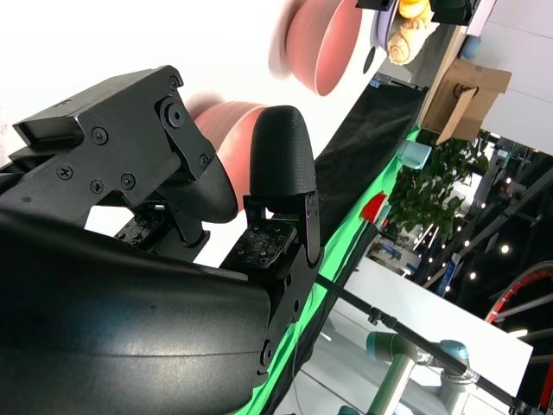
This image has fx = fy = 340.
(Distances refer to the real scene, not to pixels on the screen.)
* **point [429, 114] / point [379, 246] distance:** 2.91 m.
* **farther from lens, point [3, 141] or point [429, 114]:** Point [429, 114].
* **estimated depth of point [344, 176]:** 0.90 m.
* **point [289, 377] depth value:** 1.30 m.
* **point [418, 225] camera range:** 3.10 m.
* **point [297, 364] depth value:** 1.36 m.
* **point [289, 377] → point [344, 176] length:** 0.85 m.
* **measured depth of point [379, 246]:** 4.34 m.
